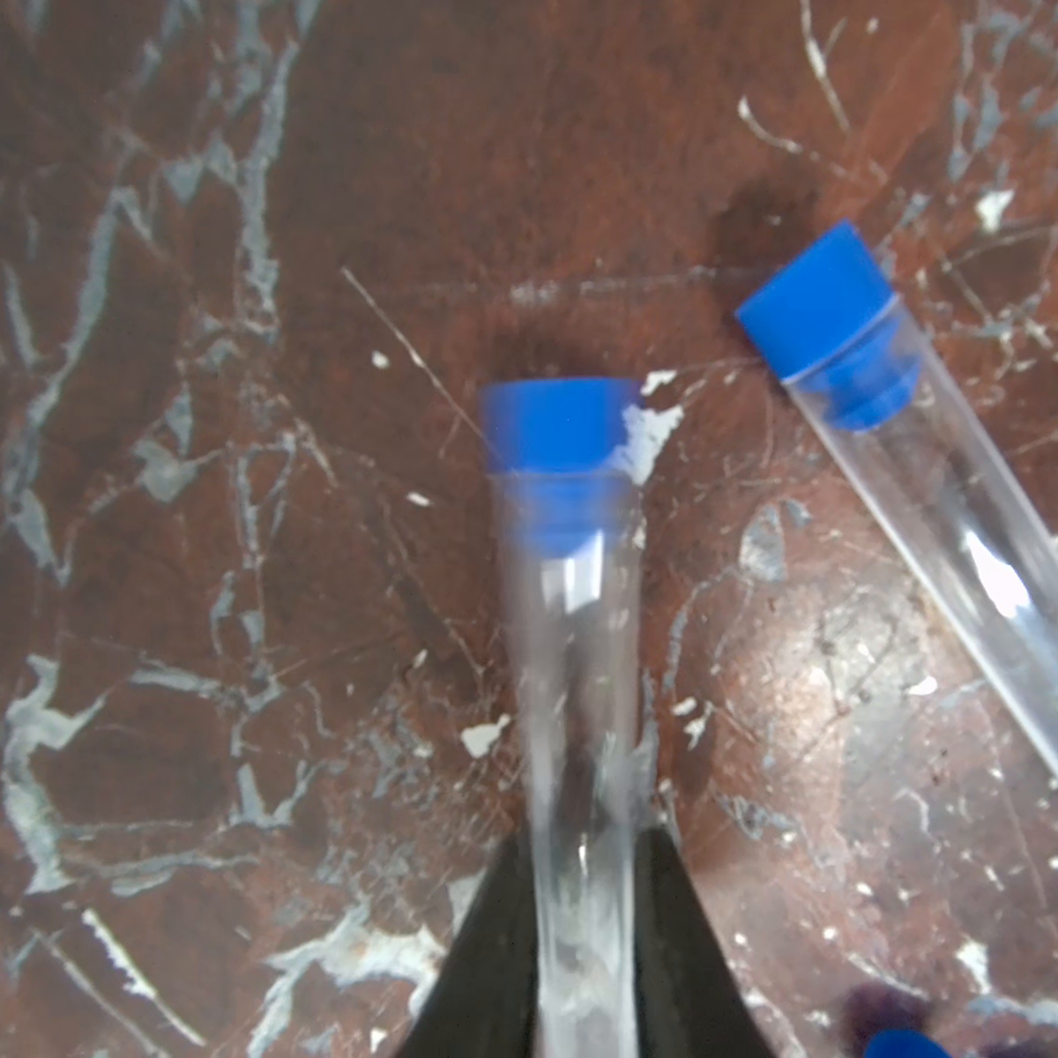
How far back from the lens is the blue stopper near (815, 314) (cm)?
7 cm
What's your best estimate of how long the blue stopper near (815, 314) is (cm)?
2 cm
